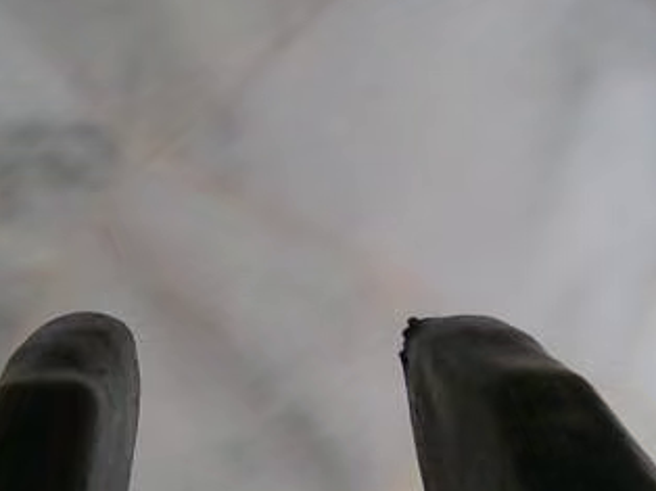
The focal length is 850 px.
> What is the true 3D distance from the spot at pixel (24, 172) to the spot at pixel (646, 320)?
I get 49.3cm.
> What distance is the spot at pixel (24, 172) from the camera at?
Maybe 65.4cm.
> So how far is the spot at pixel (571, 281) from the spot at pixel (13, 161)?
Roughly 44.3cm in a straight line.
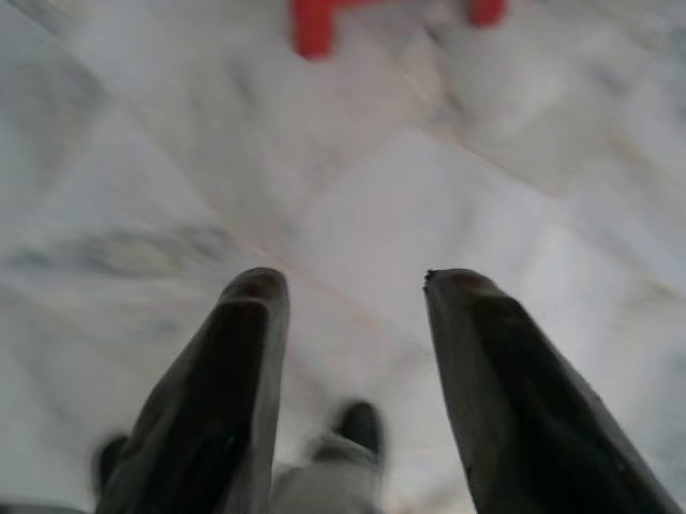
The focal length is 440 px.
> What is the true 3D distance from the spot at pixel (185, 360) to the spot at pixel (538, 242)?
I get 67.3cm.
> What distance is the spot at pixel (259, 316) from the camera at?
Maybe 7.3cm.
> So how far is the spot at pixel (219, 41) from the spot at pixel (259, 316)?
Roughly 82.2cm in a straight line.
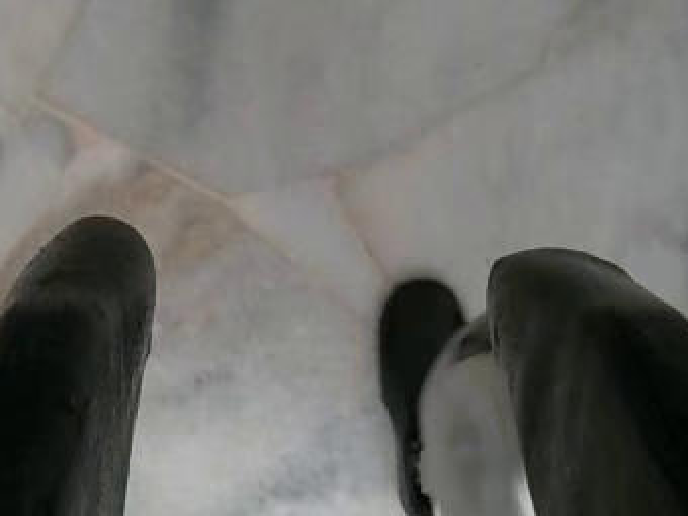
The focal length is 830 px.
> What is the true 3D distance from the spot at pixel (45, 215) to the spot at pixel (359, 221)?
I get 24.8cm.
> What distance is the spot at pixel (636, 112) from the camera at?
Maybe 64.4cm.
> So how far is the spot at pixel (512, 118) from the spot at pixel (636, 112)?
Roughly 9.3cm in a straight line.
